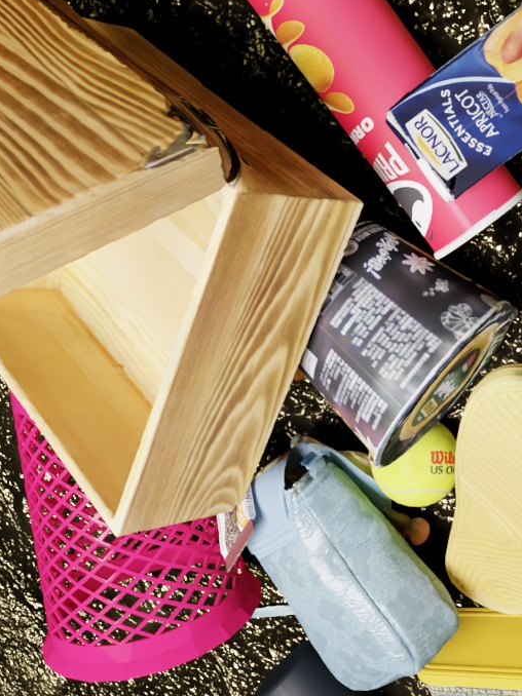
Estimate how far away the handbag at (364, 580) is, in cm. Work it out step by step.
Endpoints: (278, 459), (419, 671)
Real size ~ 19.4 cm
Size in pixels = sqrt((419 - 278)**2 + (671 - 459)**2) = 255 px
Focal length ~ 940 px
Depth = focal length * real size / size in pixels = 940 * 19.4 / 255 = 71.5 cm
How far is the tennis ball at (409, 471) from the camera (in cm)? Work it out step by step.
Endpoints: (380, 489), (455, 440)
Real size ~ 6.5 cm
Size in pixels = sqrt((455 - 380)**2 + (489 - 440)**2) = 90 px
Depth = focal length * real size / size in pixels = 940 * 6.5 / 90 = 67.9 cm
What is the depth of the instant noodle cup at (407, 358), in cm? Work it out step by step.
Endpoints: (482, 287), (374, 464)
Real size ~ 13.4 cm
Size in pixels = sqrt((482 - 374)**2 + (464 - 287)**2) = 207 px
Depth = focal length * real size / size in pixels = 940 * 13.4 / 207 = 60.9 cm
